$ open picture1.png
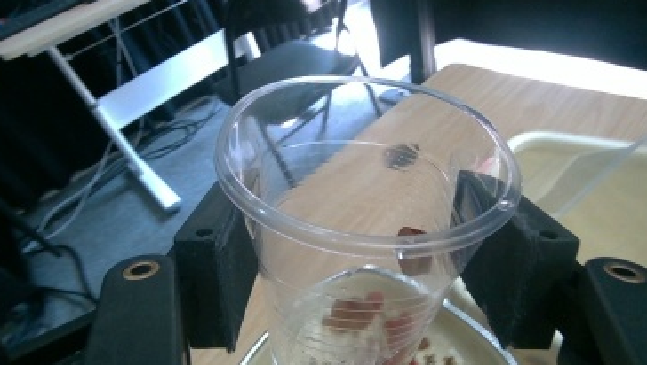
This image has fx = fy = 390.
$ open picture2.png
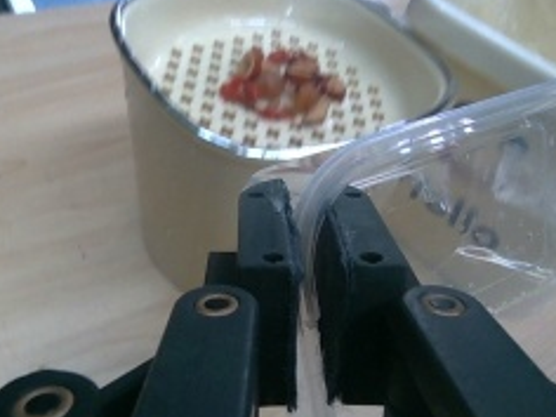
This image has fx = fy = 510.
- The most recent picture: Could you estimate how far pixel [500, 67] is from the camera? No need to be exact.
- The camera depth at pixel [500, 67] is 0.2 metres.
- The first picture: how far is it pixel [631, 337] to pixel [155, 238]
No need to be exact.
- From pixel [631, 337] to pixel [155, 238] it is 1.6 metres.
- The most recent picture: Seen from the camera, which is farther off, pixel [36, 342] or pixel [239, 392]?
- As for pixel [36, 342] and pixel [239, 392], the farther away is pixel [36, 342].
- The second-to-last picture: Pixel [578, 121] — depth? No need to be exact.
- Seen from the camera, pixel [578, 121] lies at a depth of 0.5 metres.
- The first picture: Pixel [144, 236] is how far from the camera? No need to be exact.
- In camera coordinates, pixel [144, 236] has a depth of 1.5 metres.
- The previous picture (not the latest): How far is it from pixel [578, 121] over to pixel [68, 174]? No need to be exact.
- Measured in 3D, the distance from pixel [578, 121] to pixel [68, 174] is 2.1 metres.
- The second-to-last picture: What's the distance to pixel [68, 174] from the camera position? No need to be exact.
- By my estimate, pixel [68, 174] is 1.8 metres from the camera.
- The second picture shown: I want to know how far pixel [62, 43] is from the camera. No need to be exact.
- Pixel [62, 43] appears at a camera distance of 0.4 metres.
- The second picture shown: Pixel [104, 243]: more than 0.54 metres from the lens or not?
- no
